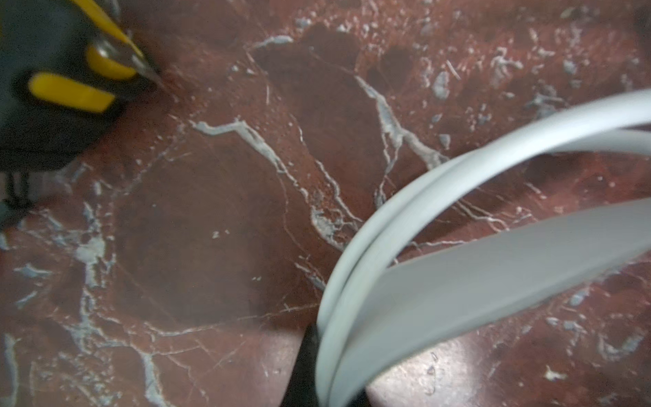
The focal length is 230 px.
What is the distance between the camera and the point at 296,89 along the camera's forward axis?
0.288ft

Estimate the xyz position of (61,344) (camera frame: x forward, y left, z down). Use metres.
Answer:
(0.105, 0.120, 0.060)

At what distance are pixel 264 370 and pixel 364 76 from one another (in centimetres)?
12.2

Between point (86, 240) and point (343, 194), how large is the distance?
111 millimetres

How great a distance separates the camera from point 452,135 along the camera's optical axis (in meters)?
0.088

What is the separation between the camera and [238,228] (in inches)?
3.75

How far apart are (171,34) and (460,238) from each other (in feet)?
0.439

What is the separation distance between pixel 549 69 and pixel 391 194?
0.229 feet

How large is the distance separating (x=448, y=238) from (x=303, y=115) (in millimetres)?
73

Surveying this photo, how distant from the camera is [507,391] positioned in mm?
100

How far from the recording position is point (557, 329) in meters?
0.096

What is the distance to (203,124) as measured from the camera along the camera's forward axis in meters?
0.091

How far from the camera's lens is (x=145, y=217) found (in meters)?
0.096

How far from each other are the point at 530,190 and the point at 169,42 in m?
0.147

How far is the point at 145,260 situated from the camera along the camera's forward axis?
0.323 feet

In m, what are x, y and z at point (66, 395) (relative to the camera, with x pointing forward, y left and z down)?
(0.108, 0.121, 0.084)

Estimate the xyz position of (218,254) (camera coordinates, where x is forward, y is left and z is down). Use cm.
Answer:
(9.7, 4.5, 2.0)

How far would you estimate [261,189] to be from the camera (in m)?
0.093
